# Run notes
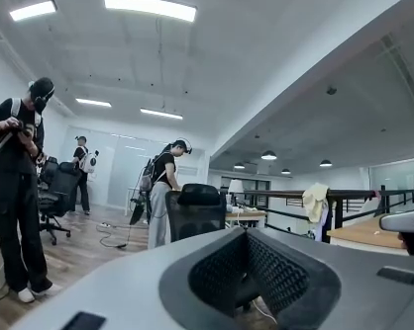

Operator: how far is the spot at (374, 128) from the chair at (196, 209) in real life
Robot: 5.31 metres
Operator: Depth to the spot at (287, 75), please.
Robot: 1.40 metres
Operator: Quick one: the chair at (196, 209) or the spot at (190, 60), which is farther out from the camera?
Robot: the spot at (190, 60)
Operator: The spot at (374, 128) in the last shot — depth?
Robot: 2.55 metres
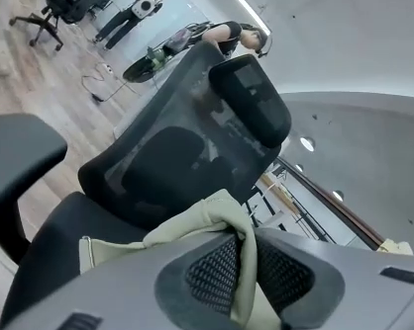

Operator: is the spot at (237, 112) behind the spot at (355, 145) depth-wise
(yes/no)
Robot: no
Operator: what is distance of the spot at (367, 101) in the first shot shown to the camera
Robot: 1.89 metres
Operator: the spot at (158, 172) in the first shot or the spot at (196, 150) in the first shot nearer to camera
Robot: the spot at (158, 172) in the first shot
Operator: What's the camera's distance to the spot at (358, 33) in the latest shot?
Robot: 1.12 metres
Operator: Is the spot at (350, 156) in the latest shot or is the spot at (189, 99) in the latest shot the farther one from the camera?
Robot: the spot at (350, 156) in the latest shot
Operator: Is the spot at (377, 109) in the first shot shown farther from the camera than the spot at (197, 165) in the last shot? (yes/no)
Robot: yes
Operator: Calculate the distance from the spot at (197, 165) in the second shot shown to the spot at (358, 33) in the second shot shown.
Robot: 3.42 metres
